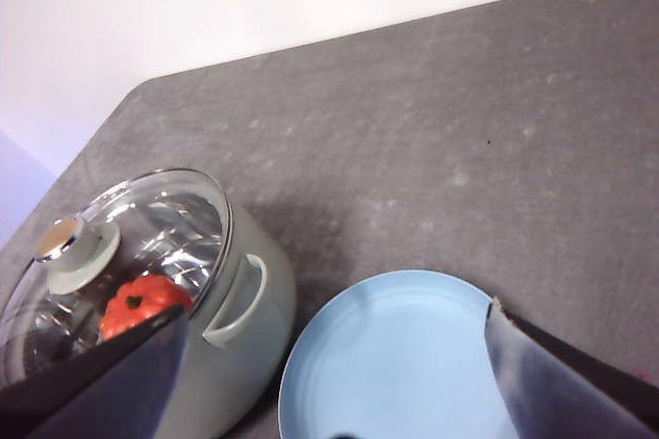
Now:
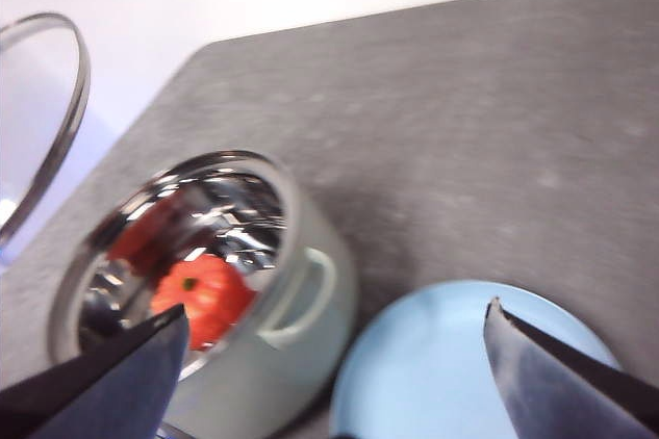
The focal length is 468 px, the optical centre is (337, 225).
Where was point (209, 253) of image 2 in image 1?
[154, 274]
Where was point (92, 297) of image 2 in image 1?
[41, 325]
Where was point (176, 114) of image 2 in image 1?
[118, 150]
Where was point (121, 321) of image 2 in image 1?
[73, 345]
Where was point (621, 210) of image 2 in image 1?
[518, 199]
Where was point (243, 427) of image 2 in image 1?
[194, 426]
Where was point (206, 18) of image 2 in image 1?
[143, 56]
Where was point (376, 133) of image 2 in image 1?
[309, 152]
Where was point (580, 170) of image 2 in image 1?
[484, 168]
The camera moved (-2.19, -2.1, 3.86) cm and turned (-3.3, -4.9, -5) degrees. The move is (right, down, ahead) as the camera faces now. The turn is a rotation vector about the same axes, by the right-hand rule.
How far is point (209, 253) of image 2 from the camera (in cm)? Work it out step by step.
Same point in image 1: (154, 274)
Lens distortion: small
With the camera's turn undone = (154, 274) rotated by (3.3, 4.9, 5) degrees = (197, 232)
Disparity in y = 232 - 253 = -21 px
Pixels from centre = 232 - 225 = 7 px
Depth = (focal length * move down - pixels from centre * move ahead) / disparity = (468 * (-2.1) - 7 * 3.86) / (-21) = (-982.8 - 27.02) / (-21) = -1009.82 / (-21) = 48.1 cm
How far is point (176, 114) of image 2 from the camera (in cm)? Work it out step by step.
Same point in image 1: (118, 150)
Lens distortion: small
With the camera's turn undone = (118, 150) rotated by (3.3, 4.9, 5) degrees = (171, 108)
Disparity in y = 108 - 114 = -6 px, too small to triangulate
Estimated depth ~ 86.0 cm
